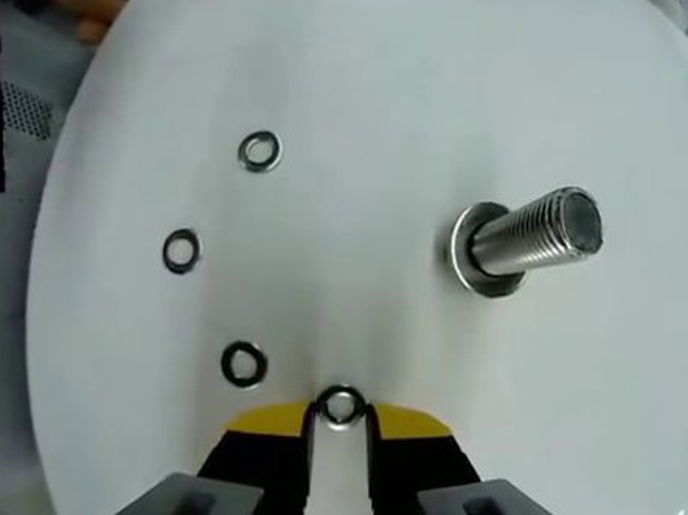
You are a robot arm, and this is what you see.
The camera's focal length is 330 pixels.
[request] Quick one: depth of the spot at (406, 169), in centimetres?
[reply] roughly 13.6 centimetres
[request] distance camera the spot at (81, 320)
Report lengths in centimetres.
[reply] roughly 12.2 centimetres
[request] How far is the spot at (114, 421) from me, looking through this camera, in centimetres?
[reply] roughly 11.7 centimetres
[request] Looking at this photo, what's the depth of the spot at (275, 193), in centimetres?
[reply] roughly 13.3 centimetres
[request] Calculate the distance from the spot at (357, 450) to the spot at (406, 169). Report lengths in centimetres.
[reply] roughly 12.1 centimetres
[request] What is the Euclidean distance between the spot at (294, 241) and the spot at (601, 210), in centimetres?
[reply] roughly 16.4 centimetres
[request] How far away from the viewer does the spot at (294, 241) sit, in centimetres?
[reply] roughly 13.1 centimetres
